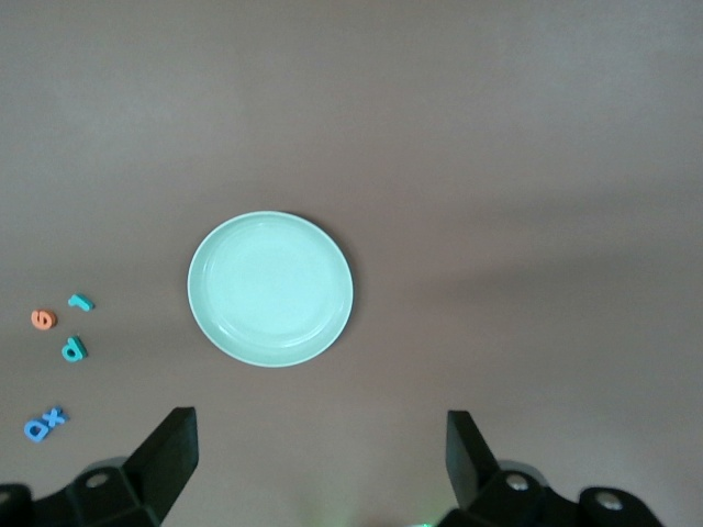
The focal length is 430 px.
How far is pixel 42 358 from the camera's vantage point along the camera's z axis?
567mm

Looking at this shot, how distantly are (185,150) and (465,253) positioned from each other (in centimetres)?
35.5

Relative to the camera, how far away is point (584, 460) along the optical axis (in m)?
0.611

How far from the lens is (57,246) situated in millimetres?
524

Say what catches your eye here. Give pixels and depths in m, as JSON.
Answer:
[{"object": "green plate", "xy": [270, 289], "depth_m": 0.535}]

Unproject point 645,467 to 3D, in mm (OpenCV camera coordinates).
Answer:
(424, 295, 613)

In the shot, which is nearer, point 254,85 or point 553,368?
point 254,85

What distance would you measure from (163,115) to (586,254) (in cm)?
53.1

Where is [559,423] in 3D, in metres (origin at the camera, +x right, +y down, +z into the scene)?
(0.289, 0.223, 0.593)

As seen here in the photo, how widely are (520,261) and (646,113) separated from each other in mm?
216

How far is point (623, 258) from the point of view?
526 millimetres

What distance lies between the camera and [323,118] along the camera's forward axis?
48.1cm

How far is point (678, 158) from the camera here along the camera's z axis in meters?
0.492

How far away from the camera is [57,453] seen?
2.005ft

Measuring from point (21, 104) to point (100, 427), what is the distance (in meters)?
0.431

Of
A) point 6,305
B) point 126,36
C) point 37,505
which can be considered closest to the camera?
point 37,505

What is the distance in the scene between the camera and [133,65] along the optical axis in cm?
46.6

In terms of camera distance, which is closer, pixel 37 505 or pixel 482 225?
pixel 37 505
